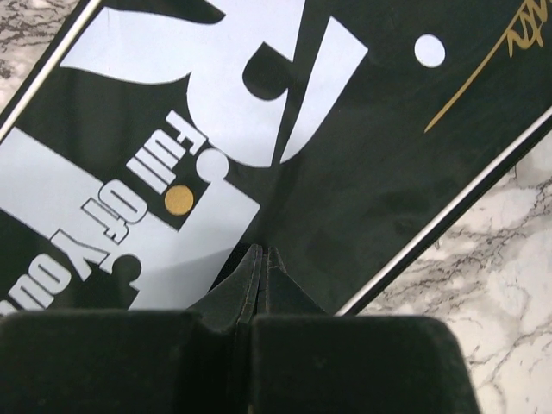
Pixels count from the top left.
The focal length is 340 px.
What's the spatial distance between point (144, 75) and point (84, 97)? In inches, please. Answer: 1.0
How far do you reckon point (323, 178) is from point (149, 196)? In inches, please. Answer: 3.1
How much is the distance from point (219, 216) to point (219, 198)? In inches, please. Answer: 0.3
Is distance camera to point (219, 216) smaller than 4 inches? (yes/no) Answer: no
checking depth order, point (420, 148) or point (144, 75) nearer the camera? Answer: point (144, 75)
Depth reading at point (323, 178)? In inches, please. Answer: 6.2
